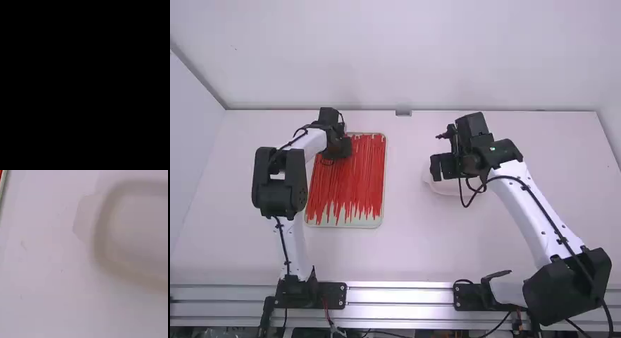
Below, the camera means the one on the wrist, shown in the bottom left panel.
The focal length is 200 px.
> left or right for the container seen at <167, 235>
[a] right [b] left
[a]
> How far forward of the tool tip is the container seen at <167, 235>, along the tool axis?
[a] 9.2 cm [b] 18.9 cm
[b]
